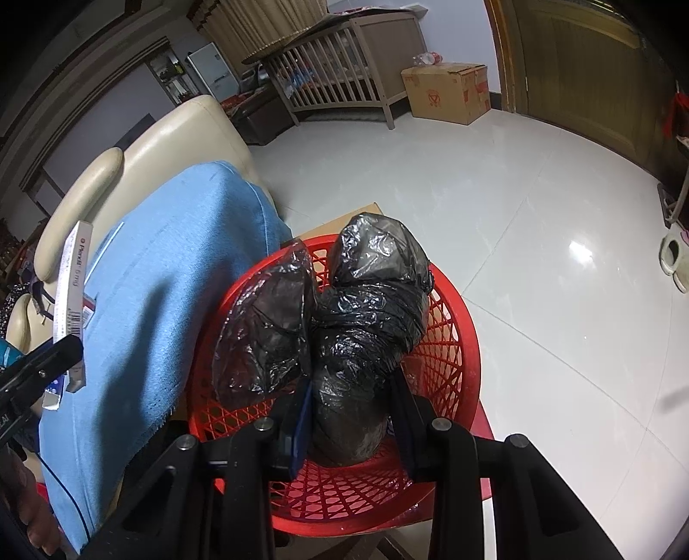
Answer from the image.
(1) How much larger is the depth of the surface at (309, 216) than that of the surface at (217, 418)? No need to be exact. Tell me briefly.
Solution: by 106 cm
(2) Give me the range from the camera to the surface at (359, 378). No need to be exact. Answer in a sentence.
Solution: The depth is 10 cm.
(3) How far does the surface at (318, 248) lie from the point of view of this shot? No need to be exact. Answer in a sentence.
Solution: The surface at (318, 248) sits about 24 cm away.
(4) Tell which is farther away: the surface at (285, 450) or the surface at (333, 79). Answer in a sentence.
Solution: The surface at (333, 79) is more distant.
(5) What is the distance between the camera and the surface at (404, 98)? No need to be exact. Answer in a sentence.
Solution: I'd estimate 148 cm.
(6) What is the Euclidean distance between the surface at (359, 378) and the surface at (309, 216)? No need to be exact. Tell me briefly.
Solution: ~124 cm
